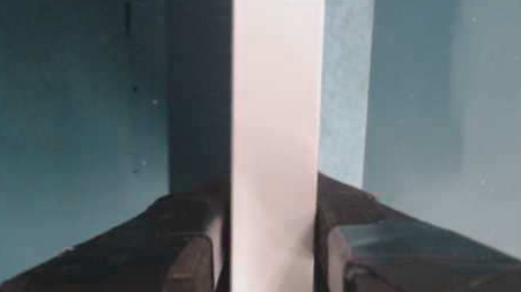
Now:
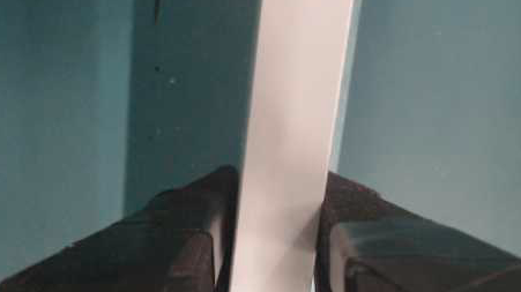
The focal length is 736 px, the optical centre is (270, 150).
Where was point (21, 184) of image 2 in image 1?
out of view
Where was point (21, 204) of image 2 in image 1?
out of view
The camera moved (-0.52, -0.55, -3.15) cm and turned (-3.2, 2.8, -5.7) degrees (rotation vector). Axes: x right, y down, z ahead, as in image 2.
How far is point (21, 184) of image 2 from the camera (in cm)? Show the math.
In image 1: out of view, so can't triangulate
Estimated depth: about 19.6 cm
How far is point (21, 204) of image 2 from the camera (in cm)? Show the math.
In image 1: out of view, so can't triangulate
Estimated depth: about 19.8 cm
